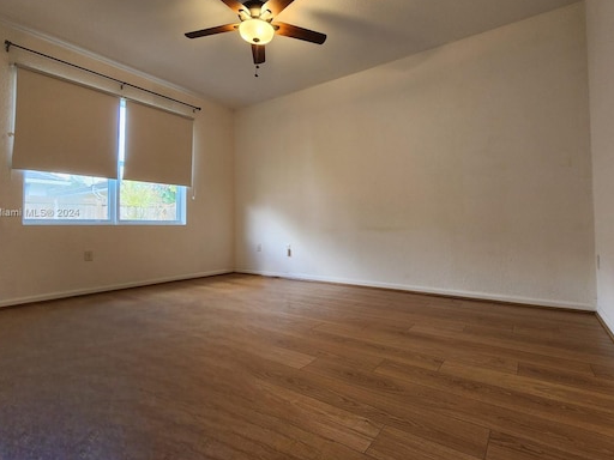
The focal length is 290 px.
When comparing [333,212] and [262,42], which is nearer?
[262,42]

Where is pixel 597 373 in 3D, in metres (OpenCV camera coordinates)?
(1.40, 0.68, 1.42)

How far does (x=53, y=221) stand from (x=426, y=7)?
4.09 metres

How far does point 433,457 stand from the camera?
94 centimetres

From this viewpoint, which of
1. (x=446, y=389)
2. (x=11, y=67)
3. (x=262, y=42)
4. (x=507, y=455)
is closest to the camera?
(x=507, y=455)

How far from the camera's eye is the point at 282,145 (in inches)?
163

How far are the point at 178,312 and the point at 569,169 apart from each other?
3538 mm

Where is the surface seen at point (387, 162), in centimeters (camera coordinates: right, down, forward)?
(94, -80, 326)

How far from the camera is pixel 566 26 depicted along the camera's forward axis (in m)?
2.33

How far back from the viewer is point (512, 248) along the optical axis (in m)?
2.64

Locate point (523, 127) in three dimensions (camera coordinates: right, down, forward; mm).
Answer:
(1967, -941, 2536)

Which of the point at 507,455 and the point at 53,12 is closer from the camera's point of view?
the point at 507,455

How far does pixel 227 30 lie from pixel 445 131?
7.43ft

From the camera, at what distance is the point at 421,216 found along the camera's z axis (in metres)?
3.08

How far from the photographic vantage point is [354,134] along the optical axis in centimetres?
348

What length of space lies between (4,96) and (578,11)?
16.7ft

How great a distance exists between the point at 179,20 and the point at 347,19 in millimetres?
1529

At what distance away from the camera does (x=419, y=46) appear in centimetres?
291

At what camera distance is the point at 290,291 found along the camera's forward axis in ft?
10.7

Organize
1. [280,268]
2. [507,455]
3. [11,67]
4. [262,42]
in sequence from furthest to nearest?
[280,268], [11,67], [262,42], [507,455]

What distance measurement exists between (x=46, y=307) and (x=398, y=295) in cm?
336

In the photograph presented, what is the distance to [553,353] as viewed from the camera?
1.64 meters

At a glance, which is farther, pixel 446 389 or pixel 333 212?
pixel 333 212
